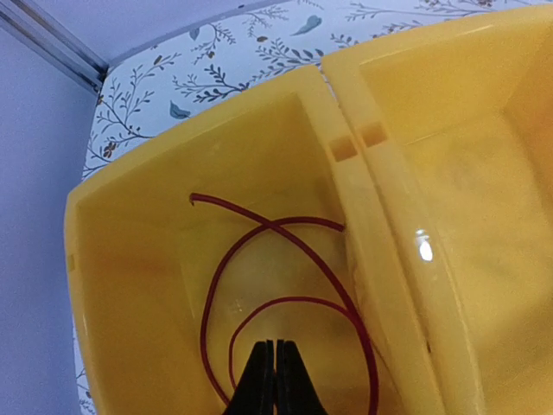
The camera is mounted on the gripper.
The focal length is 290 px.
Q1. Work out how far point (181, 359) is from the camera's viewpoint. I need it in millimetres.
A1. It's roughly 131 mm from the lens.

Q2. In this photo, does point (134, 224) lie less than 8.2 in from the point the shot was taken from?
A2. Yes

